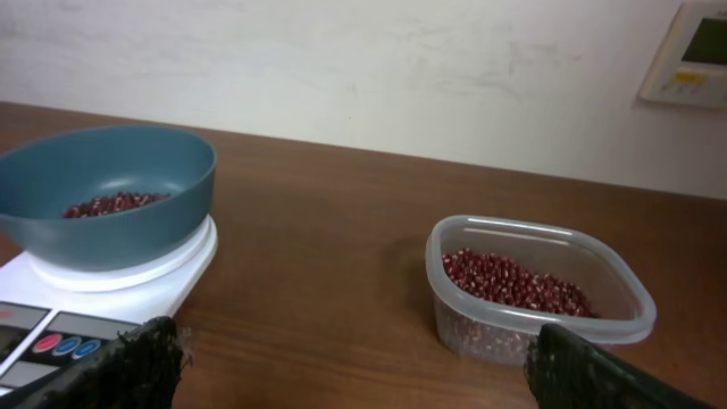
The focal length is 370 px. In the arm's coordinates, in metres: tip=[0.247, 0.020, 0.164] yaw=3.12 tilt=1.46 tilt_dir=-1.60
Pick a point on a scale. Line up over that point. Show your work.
Scale: at (69, 308)
Going straight down, the gripper lands: below the image
Gap right in the image ≈ -0.209 m
Gap up in the image ≈ 0.132 m
Image right, in the arm's axes = (cos(yaw), sin(yaw)) = (cos(3.12), sin(3.12)) = (-1.000, 0.022)
Image up, in the arm's axes = (-sin(yaw), cos(yaw)) = (-0.022, -1.000)
Move = gap right × image right + gap up × image up = -0.209 × (-1.000, 0.022) + 0.132 × (-0.022, -1.000) = (0.206, -0.137) m
Target = tip + move = (0.247, 0.020) + (0.206, -0.137) = (0.453, -0.117) m
Distance to move = √(0.206² + (-0.137)²) = 0.247 m
Lined up to begin with (within 0.02 m)? 0.247 ≥ 0.02, so no
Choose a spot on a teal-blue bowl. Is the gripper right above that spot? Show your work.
Teal-blue bowl: at (86, 164)
Going straight down, the gripper lands: below the image
Gap right in the image ≈ -0.261 m
Gap up in the image ≈ 0.260 m
Image right, in the arm's axes = (cos(yaw), sin(yaw)) = (cos(3.12), sin(3.12)) = (-1.000, 0.022)
Image up, in the arm's axes = (-sin(yaw), cos(yaw)) = (-0.022, -1.000)
Move = gap right × image right + gap up × image up = -0.261 × (-1.000, 0.022) + 0.260 × (-0.022, -1.000) = (0.255, -0.266) m
Target = tip + move = (0.247, 0.020) + (0.255, -0.266) = (0.502, -0.246) m
Distance to move = √(0.255² + (-0.266)²) = 0.368 m
Lined up (within 0.02 m)? 0.368 ≥ 0.02, so no
